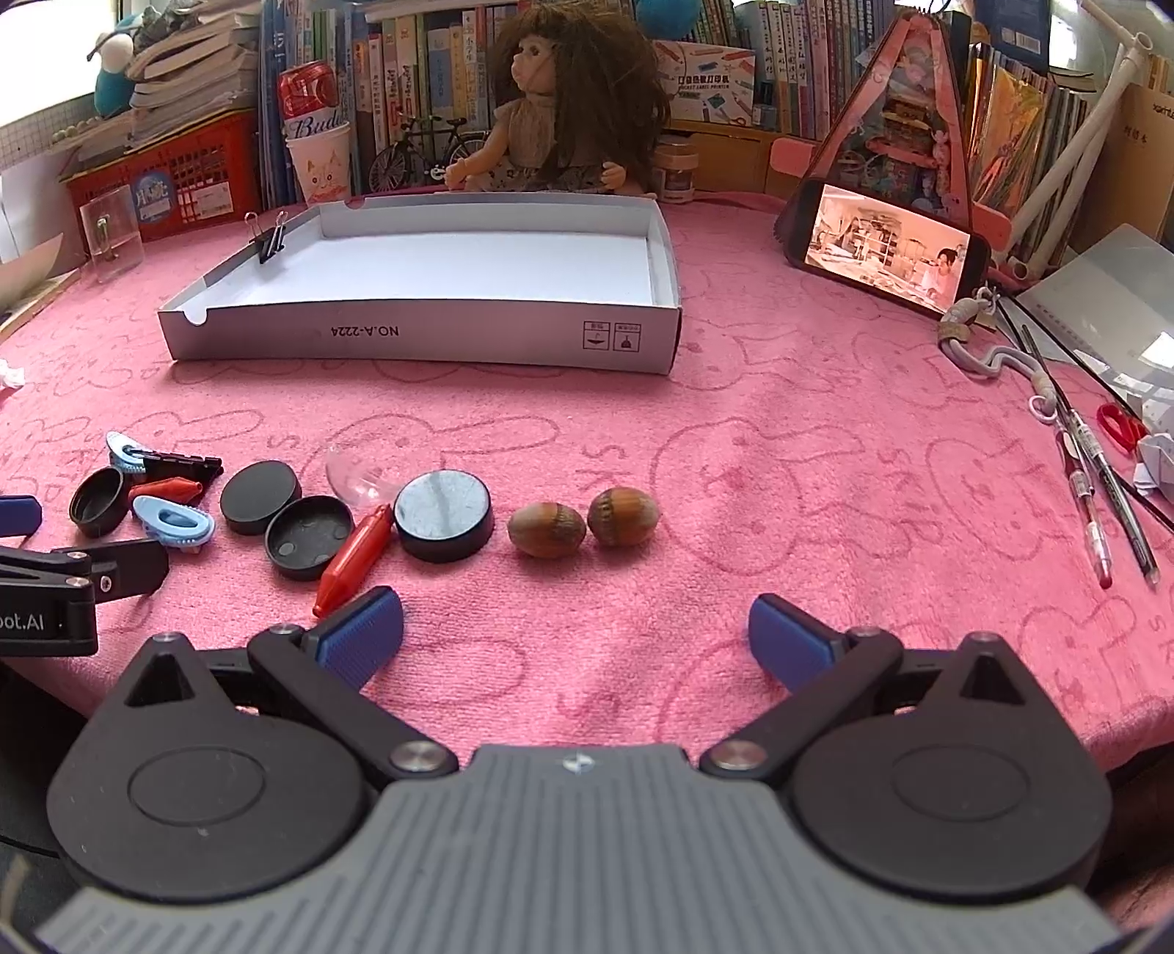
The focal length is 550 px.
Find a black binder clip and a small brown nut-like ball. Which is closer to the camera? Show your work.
Black binder clip: at (266, 243), depth ≈ 34.7 cm
Small brown nut-like ball: at (621, 518), depth ≈ 17.2 cm
Compare the depths: 17.2 < 34.7
Closer: small brown nut-like ball
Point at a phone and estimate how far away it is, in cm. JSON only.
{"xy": [899, 253], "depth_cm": 35.6}
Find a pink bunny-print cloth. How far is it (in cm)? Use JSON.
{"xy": [817, 459], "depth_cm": 21.8}
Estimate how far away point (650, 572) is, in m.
0.17
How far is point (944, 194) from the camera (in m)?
0.34
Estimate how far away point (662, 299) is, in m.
0.30
